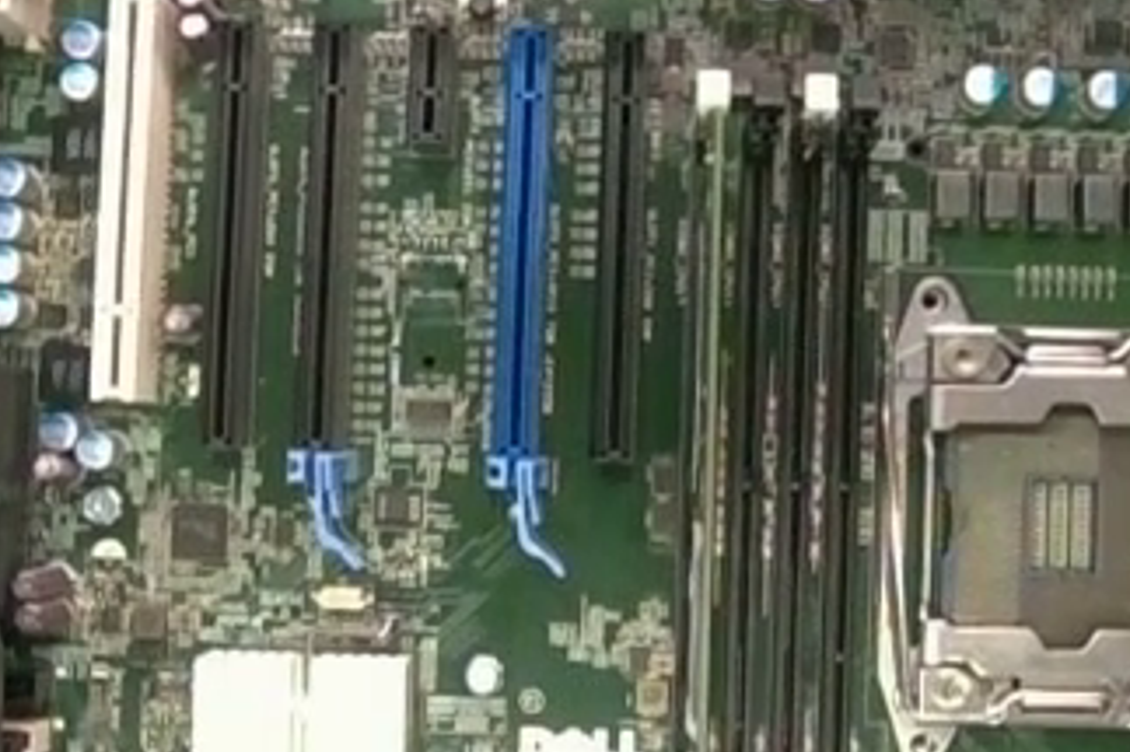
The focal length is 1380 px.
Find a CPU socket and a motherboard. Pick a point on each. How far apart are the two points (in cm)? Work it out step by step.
CPU socket: at (1065, 589), depth ≈ 29.2 cm
Motherboard: at (725, 348), depth ≈ 29.4 cm
Difference in the image plane ≈ 8.8 cm
Depth difference = 29.4 − 29.2 = 0.2 cm
Total distance = √(difference in the image plane² + depth difference²) = √(8.8² + 0.2²) = 8.8 cm
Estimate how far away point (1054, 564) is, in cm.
29.2
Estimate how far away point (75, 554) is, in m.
0.294
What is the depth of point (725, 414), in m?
0.294
